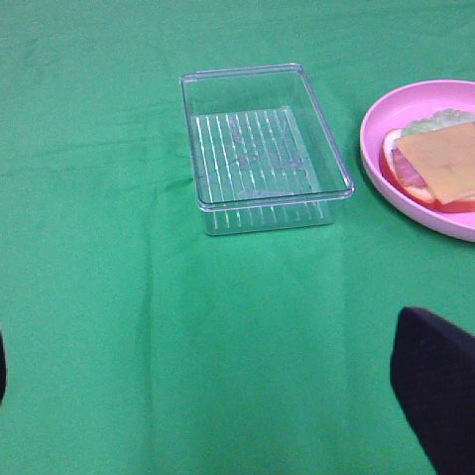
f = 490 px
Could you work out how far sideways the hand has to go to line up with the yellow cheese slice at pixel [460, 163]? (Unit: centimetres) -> 24.7 centimetres to the right to line up with the yellow cheese slice at pixel [460, 163].
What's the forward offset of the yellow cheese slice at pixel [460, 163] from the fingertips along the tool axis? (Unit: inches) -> 13.3 inches or so.
